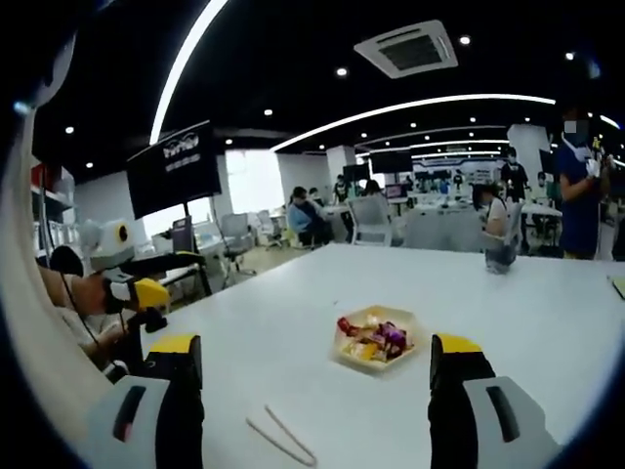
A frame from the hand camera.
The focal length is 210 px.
What's the distance from my viewpoint to the surface at 270,273? 38.7 inches.
is the surface at 383,362 closer than 26 inches to the camera
Reply YES or NO. YES.
For this image, determine the depth of the surface at 266,311. 25.0 inches.
